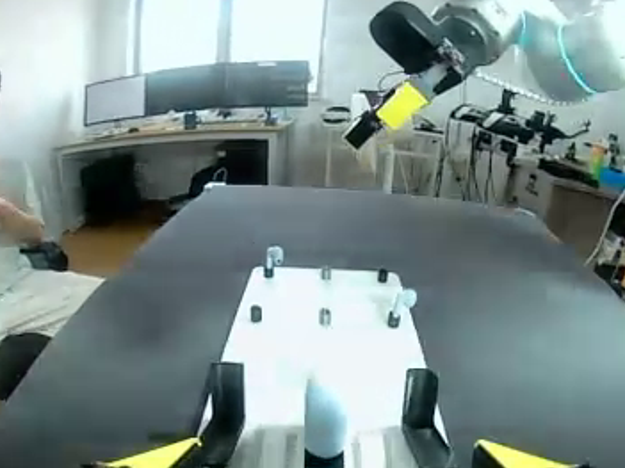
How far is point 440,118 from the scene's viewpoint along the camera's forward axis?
2542mm

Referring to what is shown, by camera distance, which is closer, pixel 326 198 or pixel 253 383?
pixel 253 383

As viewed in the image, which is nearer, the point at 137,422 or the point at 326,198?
the point at 137,422

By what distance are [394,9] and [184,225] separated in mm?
412

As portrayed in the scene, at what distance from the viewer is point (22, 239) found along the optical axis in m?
0.921

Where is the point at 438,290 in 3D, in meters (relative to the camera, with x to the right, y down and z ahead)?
(0.136, 0.059, 0.385)

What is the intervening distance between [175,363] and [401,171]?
2.254m

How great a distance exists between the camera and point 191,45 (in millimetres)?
2605

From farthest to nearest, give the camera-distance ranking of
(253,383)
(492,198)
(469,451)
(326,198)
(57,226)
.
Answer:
1. (57,226)
2. (492,198)
3. (326,198)
4. (253,383)
5. (469,451)

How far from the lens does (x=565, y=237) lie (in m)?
1.408

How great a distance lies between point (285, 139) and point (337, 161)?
423 millimetres

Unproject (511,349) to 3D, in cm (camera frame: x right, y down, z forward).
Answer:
(18.0, 9.8, 29.2)

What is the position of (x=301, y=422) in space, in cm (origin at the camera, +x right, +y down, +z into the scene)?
(-0.8, 11.7, 21.3)

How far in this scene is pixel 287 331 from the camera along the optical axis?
303 millimetres

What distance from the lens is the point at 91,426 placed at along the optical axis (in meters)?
0.203

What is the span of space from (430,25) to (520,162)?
5.202ft

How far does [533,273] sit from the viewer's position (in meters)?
0.444

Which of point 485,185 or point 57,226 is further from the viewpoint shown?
point 57,226

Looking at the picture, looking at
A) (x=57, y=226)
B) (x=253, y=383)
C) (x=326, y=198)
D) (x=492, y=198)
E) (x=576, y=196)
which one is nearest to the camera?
(x=253, y=383)

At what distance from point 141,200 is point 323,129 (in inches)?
61.48

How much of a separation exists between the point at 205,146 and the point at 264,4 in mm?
1199

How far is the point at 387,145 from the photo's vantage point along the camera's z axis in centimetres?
147.6

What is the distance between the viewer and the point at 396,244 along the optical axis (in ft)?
1.638
